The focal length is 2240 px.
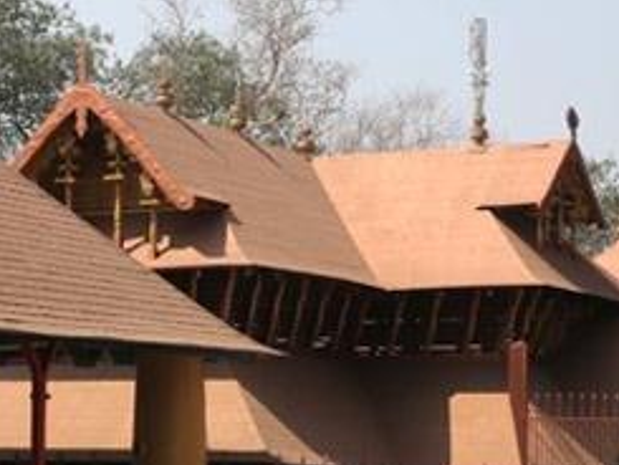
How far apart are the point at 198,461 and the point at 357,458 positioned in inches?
176

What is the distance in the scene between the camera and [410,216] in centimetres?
3408

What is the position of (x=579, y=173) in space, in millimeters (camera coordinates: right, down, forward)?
(4142, -907, 35071)

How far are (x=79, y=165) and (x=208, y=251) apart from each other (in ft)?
8.91

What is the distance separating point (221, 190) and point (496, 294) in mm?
4341

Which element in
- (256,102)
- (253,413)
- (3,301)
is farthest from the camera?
(256,102)

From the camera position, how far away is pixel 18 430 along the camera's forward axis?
2920 centimetres

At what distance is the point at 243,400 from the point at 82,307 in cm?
563

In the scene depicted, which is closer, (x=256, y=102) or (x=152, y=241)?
(x=152, y=241)

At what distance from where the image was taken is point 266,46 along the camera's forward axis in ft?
203

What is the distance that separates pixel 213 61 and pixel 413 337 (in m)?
28.5

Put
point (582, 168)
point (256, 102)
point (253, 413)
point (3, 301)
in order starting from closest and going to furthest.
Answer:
point (3, 301), point (253, 413), point (582, 168), point (256, 102)

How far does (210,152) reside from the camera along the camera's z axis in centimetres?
3247

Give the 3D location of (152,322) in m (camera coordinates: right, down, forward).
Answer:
(-1.75, 1.00, 24.96)

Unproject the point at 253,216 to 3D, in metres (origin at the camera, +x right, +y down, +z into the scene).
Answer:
(-0.78, -0.23, 31.42)

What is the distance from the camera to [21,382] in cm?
3040

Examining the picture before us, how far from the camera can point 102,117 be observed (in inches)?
1223

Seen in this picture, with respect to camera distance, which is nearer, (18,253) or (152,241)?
(18,253)

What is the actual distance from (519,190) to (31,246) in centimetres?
1089

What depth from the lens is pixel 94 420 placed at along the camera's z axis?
1155 inches

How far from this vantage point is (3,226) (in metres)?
24.6

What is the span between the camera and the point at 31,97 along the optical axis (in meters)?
61.1

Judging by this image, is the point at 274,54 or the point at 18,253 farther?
the point at 274,54
